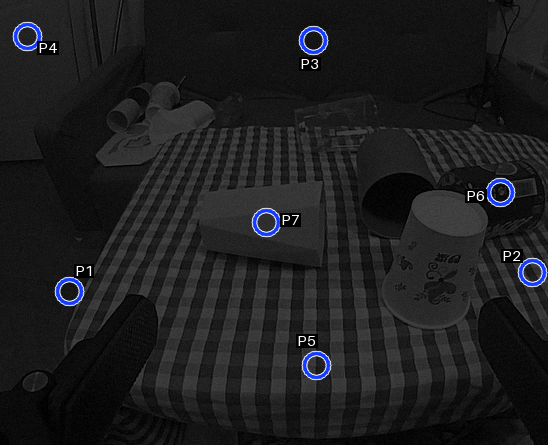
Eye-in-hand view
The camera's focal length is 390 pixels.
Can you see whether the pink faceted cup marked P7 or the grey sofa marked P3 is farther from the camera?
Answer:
grey sofa
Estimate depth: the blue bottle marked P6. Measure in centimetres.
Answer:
29.4
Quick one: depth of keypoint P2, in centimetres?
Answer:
29.1
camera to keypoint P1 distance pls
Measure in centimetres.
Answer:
98.1
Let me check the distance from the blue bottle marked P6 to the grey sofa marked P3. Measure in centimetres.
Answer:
98.0
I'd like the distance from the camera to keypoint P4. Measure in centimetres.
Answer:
121.9
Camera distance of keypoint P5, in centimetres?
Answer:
24.4
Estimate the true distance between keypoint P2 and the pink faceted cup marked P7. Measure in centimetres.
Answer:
23.9
